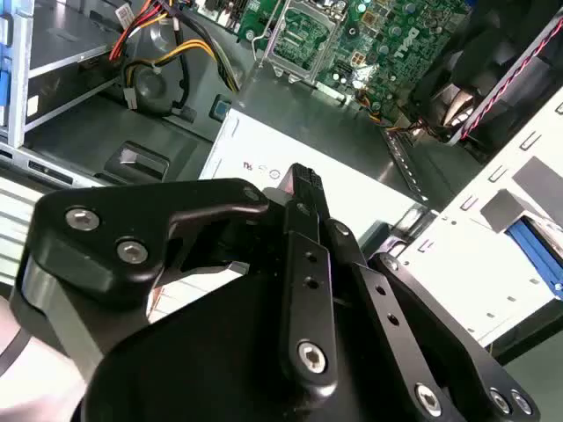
distance between the point at 65,368 and the point at 257,42 (centimetres): 41.1
the point at 226,87 z-depth (centimetres): 33.2
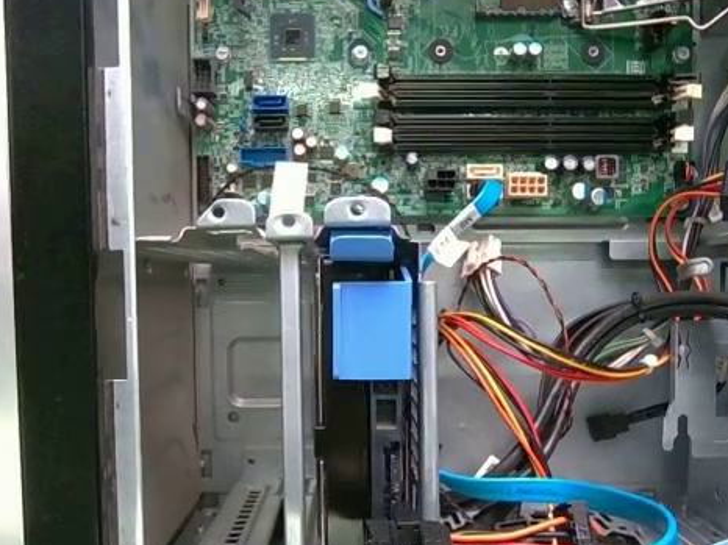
distance between the point at 397,284 and the point at 695,242 (centimetres): 19.7
the point at 5,494 z-depth (centimetres): 31.5
